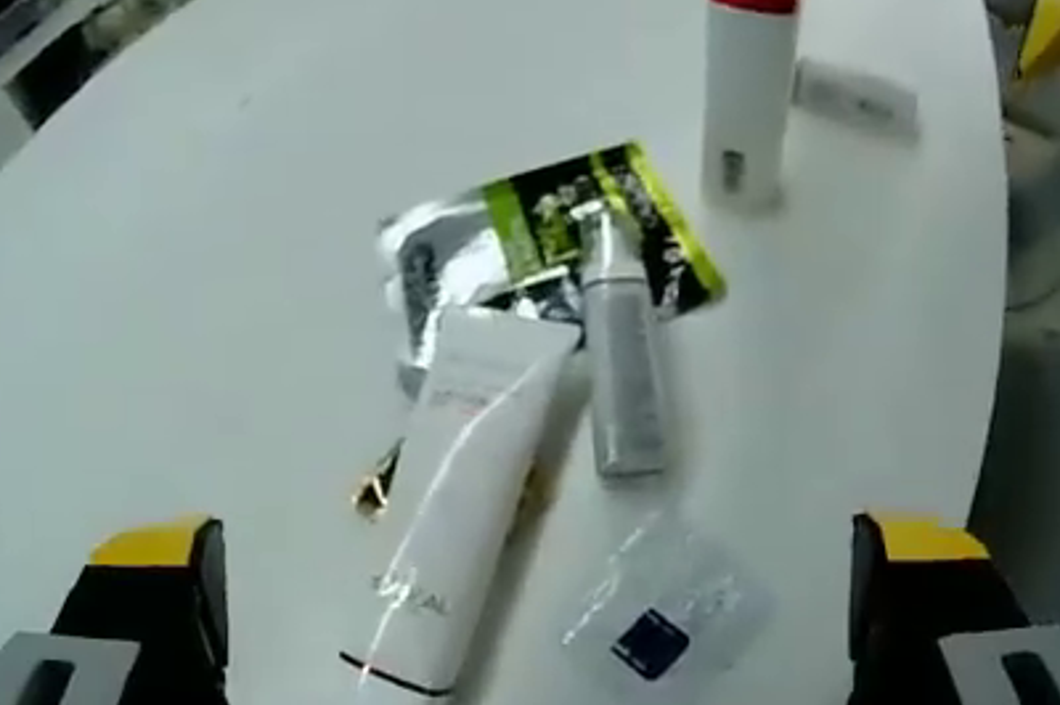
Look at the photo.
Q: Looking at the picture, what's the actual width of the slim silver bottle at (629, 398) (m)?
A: 0.027
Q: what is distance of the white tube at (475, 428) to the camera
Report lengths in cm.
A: 20.7
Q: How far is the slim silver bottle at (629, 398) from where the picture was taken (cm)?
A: 20.4
